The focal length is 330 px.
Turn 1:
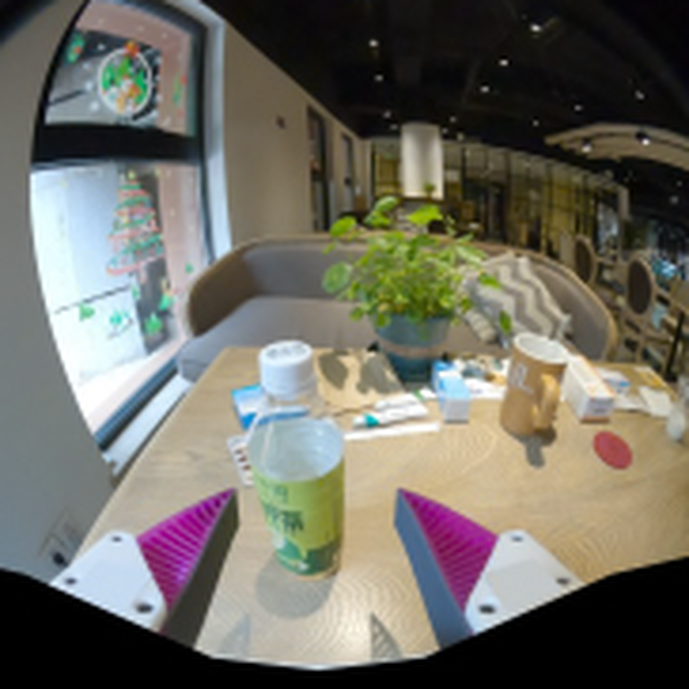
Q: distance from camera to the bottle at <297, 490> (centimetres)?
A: 18.5
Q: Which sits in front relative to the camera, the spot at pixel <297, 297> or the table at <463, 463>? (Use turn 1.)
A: table at <463, 463>
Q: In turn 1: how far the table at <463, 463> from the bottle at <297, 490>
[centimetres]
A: 27.3
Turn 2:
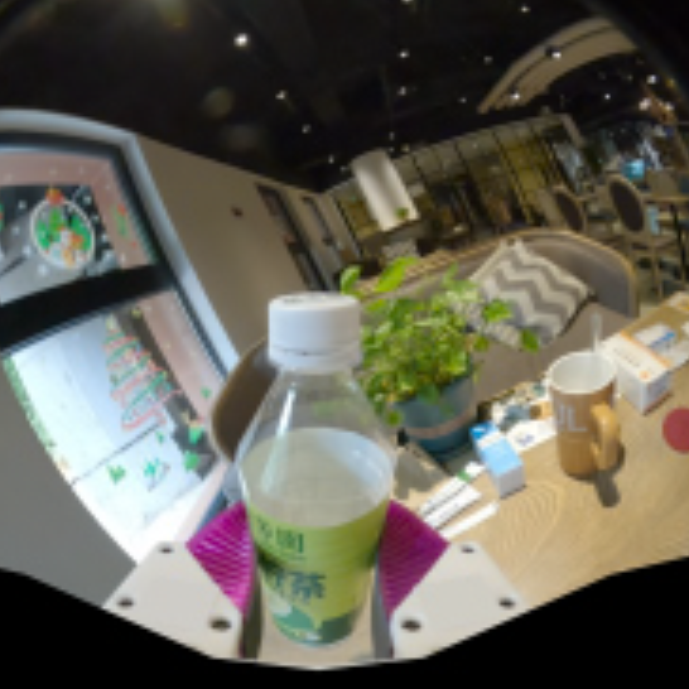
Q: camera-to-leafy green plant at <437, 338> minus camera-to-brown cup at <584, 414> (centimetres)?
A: 14.1
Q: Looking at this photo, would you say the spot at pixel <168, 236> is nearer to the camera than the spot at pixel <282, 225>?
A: yep
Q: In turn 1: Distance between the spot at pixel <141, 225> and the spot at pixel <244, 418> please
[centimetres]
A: 113.4
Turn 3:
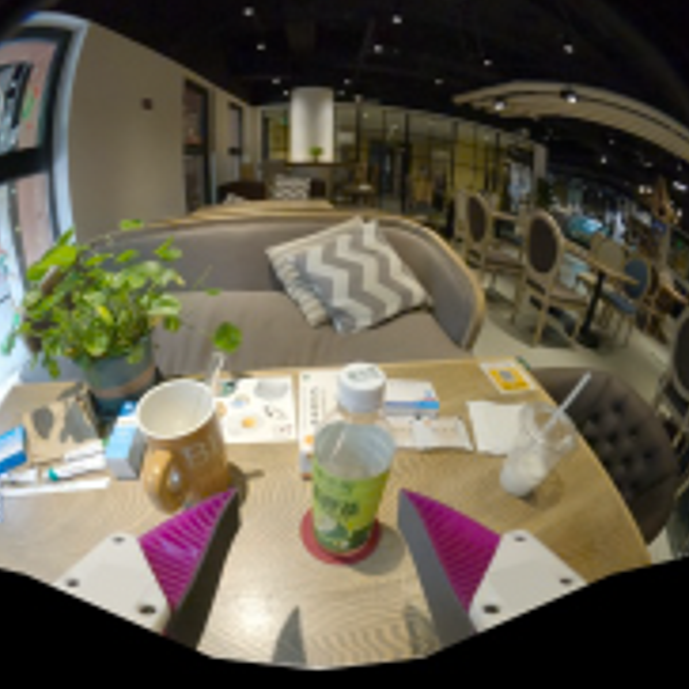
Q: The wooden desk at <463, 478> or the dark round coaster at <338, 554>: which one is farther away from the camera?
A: wooden desk
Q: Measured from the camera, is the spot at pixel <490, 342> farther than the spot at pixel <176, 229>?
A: yep
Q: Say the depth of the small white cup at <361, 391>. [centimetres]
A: 19.9
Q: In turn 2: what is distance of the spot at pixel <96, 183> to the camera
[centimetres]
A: 116.0
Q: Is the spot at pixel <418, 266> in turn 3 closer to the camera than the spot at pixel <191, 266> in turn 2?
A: yep
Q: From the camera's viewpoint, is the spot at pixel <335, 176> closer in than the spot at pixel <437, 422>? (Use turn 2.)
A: nope
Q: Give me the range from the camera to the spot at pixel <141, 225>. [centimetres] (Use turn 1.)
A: 111.3
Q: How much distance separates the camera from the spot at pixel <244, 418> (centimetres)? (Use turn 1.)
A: 44.5
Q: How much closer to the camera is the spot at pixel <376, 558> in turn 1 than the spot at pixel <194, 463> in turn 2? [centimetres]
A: 98.8
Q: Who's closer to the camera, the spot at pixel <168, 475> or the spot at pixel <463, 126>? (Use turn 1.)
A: spot at pixel <168, 475>
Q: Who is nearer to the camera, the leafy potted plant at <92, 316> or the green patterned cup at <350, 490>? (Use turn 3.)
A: green patterned cup
